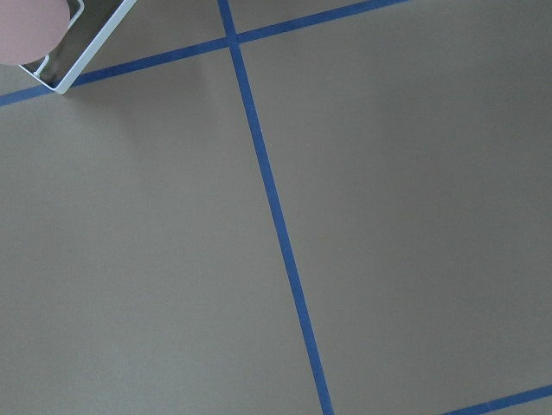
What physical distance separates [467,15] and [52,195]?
434mm

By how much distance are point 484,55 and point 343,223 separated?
212 millimetres

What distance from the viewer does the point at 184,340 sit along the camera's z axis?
38.3 centimetres

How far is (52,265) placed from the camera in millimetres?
383

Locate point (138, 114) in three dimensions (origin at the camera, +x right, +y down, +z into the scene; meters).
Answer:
(-0.131, -0.088, 0.385)

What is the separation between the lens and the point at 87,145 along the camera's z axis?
384mm

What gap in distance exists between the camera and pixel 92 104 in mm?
385

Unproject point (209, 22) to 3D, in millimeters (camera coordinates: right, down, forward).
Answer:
(-63, -177, 386)

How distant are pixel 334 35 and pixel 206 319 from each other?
0.297 meters

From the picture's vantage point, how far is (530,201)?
386 millimetres

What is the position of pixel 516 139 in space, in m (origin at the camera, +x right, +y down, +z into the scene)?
(0.232, -0.065, 0.387)

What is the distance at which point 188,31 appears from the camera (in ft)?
1.266

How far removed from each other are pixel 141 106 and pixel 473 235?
341mm

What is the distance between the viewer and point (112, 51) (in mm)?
385

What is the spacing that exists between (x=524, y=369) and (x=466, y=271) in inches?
4.34

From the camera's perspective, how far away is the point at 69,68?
1.243 feet

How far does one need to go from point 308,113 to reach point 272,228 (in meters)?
0.115

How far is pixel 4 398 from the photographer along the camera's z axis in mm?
381
